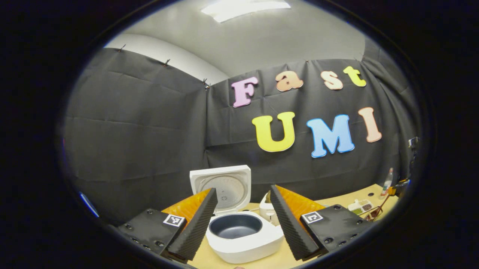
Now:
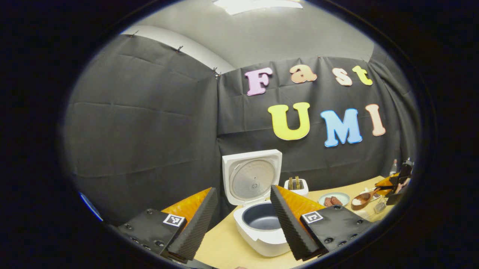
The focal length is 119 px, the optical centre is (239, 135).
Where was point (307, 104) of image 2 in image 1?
[292, 114]
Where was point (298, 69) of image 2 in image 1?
[284, 76]
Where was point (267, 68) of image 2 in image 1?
[253, 77]
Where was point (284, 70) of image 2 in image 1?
[270, 78]
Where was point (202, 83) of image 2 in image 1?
[190, 96]
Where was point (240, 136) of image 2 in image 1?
[226, 148]
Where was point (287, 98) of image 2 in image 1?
[271, 108]
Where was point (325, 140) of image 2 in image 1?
[311, 151]
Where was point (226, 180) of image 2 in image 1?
[195, 192]
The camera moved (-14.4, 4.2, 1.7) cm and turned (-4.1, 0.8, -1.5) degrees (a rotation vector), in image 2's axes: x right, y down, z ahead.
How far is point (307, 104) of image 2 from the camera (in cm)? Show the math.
Match in image 1: (292, 114)
Lens distortion: too large to triangulate
Depth: about 82.3 cm
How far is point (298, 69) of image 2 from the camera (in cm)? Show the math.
Match in image 1: (284, 76)
Lens distortion: too large to triangulate
Depth: about 89.7 cm
